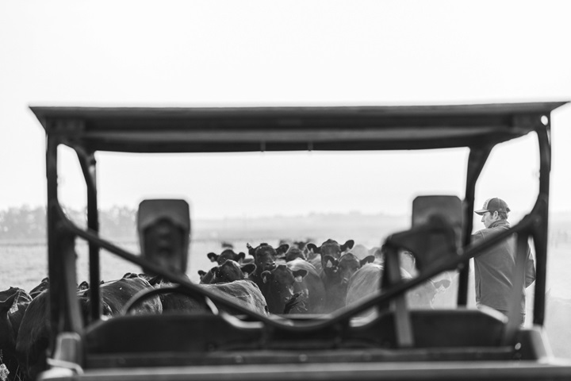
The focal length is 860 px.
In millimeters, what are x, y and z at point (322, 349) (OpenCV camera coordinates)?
(148, 640, 3477)

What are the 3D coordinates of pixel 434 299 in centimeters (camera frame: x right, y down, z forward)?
(267, 195, 1545)

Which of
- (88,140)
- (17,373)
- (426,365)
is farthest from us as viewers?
(17,373)

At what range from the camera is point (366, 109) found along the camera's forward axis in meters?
3.37

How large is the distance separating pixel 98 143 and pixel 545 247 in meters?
2.04

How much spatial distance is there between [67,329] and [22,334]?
5.71 m

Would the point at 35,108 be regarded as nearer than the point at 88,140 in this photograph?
Yes

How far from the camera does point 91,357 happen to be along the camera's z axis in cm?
335

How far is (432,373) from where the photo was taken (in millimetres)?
2742

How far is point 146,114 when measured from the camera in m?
3.40

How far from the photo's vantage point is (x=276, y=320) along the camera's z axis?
350 centimetres

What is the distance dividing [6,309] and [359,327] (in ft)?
25.5

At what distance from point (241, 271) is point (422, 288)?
3522 mm

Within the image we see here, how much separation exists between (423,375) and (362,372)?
20 cm

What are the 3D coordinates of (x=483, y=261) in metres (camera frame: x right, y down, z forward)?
(1.71, 0.61, 7.48)

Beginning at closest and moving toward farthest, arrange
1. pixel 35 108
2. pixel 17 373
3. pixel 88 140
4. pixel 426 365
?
1. pixel 426 365
2. pixel 35 108
3. pixel 88 140
4. pixel 17 373

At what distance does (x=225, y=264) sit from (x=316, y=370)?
12.0m

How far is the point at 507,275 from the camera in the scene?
7461 mm

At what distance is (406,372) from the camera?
2740 mm

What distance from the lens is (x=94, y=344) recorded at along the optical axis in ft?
11.8

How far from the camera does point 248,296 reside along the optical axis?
11969mm

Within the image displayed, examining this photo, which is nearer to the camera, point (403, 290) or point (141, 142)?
point (403, 290)

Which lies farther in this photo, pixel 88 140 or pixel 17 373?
pixel 17 373
